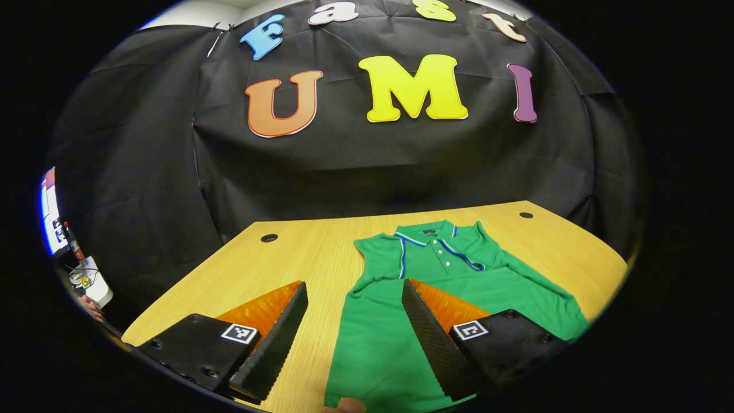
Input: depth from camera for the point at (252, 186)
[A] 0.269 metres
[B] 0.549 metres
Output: [B]
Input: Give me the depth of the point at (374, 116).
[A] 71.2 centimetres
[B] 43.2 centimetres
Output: [B]
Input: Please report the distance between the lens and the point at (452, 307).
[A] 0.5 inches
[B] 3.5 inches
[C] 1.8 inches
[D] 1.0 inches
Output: [B]
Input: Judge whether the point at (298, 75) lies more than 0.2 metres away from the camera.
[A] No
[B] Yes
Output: [B]
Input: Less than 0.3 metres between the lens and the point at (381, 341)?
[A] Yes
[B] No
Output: [A]
